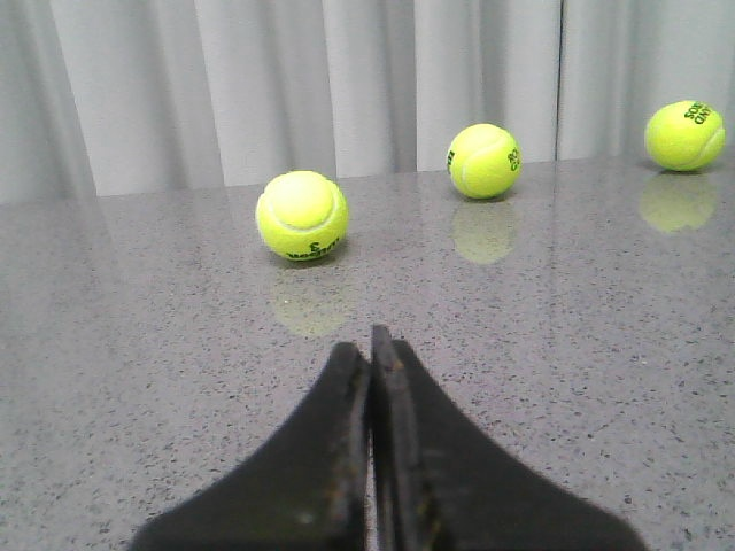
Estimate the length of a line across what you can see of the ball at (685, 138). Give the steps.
True span ≈ 6.4 cm
Endpoints: (685, 101), (685, 170)
Span in the image = 170 − 101 = 69 px
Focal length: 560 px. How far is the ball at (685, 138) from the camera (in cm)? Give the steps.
Depth = focal length × true span ÷ span in the image = 560 × 6.4 ÷ 69 = 51.9 cm
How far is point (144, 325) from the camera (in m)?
0.35
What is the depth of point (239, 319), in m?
0.35
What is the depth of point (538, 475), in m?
0.07
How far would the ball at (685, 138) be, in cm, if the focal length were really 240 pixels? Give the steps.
Depth = focal length × true span ÷ span in the image = 240 × 6.4 ÷ 69 = 22.3 cm
